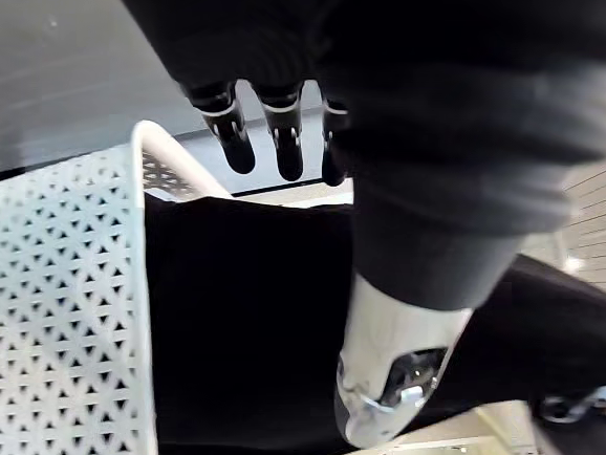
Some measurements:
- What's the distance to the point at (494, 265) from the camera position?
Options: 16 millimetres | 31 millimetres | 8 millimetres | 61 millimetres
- 61 millimetres
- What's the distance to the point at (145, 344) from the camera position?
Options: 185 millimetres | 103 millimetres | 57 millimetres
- 103 millimetres
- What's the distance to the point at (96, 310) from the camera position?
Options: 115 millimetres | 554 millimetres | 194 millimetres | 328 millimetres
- 115 millimetres
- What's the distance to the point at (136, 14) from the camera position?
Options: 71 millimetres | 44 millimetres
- 71 millimetres
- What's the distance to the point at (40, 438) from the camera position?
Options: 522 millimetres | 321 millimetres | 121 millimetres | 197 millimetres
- 121 millimetres
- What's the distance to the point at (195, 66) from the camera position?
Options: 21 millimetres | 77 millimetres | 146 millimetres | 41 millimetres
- 77 millimetres
